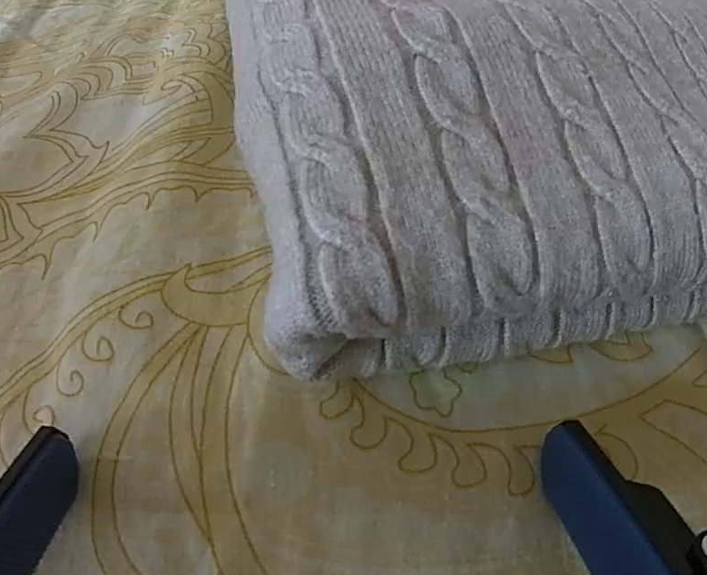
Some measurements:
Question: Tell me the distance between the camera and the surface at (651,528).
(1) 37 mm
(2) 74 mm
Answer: 2

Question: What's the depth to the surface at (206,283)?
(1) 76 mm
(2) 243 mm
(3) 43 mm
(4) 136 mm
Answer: 4

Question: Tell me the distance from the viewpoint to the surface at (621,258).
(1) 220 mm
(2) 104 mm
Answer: 2

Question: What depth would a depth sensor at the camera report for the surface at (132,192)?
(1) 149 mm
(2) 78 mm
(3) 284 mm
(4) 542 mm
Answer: 1

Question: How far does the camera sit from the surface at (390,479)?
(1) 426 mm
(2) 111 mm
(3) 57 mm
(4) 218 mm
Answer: 2

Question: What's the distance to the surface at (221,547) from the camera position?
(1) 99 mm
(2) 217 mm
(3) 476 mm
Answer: 1

